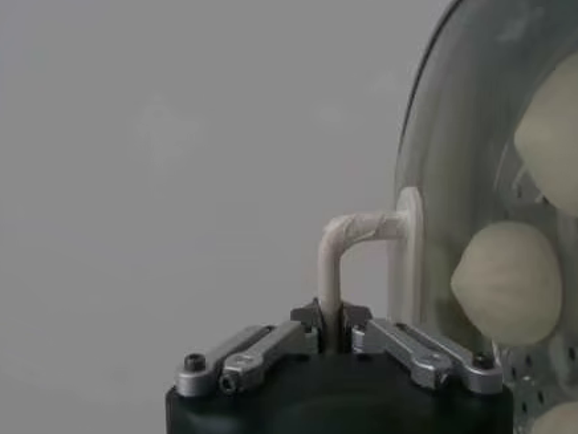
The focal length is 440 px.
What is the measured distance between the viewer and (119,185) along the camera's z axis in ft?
1.592

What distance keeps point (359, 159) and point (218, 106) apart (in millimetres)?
169

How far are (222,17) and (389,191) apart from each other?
27.0 cm

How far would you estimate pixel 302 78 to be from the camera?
48.8 cm

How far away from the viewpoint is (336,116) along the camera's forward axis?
19.26 inches

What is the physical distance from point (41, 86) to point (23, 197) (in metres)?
0.123

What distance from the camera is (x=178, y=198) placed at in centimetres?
48.7

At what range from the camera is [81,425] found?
0.481m

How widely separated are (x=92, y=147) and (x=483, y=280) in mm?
421

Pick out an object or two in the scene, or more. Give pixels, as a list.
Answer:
- glass [447, 163]
- handle [354, 239]

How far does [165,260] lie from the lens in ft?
1.597

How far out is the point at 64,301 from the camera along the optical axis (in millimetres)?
482

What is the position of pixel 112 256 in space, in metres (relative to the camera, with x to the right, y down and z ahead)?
(-0.194, 0.043, 0.485)

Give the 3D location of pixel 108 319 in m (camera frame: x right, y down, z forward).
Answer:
(-0.198, 0.112, 0.484)

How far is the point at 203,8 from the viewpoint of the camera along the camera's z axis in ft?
1.590
